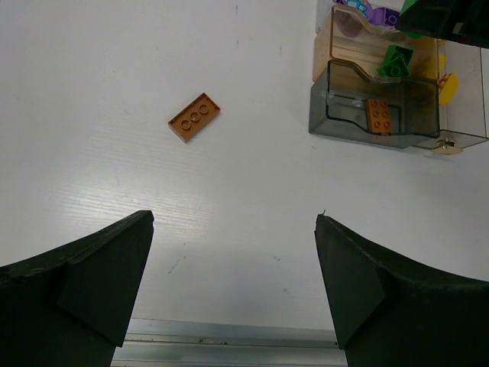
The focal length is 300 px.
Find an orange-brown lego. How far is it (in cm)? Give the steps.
Position in the image: (202, 110)
Edges: (176, 133), (212, 101)
Apparent size = √((212 − 176)² + (133 − 101)²) = 48 px
Actual size ≈ 6.4 cm
Depth = focal length × actual size / apparent size = 300 × 6.4 / 48 = 40.0 cm
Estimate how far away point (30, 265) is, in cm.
7.9
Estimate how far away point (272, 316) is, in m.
0.372
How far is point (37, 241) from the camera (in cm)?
33.7
